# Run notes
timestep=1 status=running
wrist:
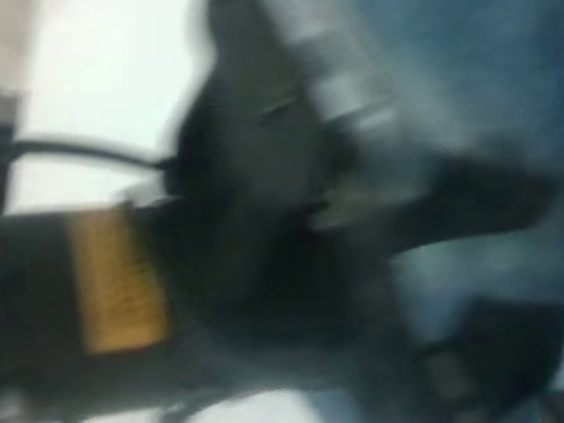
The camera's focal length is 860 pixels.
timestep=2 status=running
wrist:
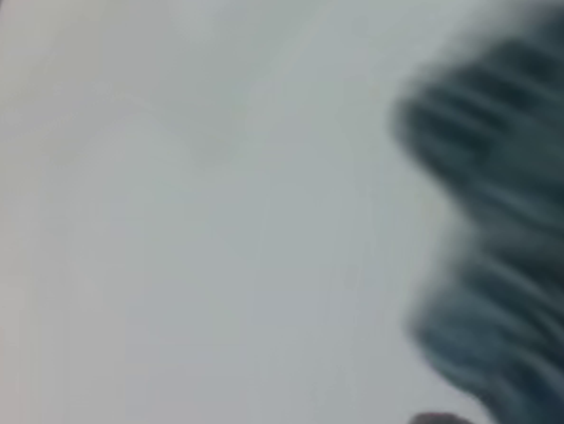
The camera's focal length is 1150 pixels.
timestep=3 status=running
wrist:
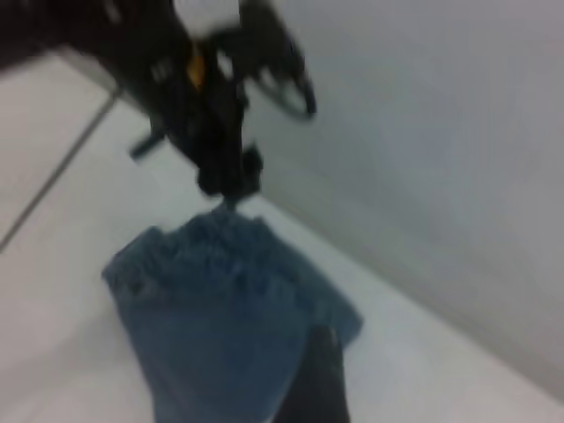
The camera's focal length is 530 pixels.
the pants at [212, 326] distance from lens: 0.588 m
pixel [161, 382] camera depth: 0.571 m
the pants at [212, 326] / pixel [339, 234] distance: 0.265 m
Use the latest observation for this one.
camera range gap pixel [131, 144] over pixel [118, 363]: 0.171 m
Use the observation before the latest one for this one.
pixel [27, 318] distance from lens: 0.479 m
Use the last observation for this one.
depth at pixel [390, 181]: 0.687 m
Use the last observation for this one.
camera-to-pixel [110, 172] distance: 0.727 m
